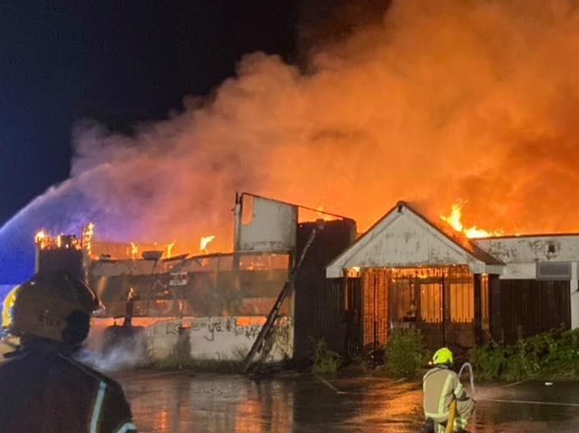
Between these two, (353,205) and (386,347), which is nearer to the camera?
(386,347)

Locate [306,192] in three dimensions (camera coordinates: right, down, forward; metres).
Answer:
(0.65, -0.87, 32.02)

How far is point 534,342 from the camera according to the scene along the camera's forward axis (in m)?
17.6

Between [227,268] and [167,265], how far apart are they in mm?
1970

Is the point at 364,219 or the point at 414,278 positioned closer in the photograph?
the point at 414,278

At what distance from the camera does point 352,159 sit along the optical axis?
106 feet

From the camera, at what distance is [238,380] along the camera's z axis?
19440 mm

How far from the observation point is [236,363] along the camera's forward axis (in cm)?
2142

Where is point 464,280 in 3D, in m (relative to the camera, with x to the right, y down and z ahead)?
(4.07, 1.50, 19.85)

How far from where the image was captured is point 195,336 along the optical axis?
73.3 ft

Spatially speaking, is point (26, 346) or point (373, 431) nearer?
point (26, 346)

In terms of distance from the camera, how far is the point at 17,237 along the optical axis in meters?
53.3

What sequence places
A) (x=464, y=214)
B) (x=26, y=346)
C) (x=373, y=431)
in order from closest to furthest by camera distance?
(x=26, y=346)
(x=373, y=431)
(x=464, y=214)

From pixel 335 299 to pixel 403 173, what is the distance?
39.1ft

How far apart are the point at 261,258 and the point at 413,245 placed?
418 centimetres

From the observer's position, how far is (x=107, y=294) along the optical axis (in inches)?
963

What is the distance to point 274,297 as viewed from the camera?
21.5m

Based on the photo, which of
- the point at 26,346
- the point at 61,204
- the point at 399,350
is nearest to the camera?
the point at 26,346

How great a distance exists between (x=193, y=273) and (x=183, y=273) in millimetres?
350

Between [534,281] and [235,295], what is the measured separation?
741 centimetres

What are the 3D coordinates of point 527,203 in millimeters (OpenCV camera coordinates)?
(8255, -448, 29352)

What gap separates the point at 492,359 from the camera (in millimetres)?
17684

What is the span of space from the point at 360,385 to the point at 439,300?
408 cm
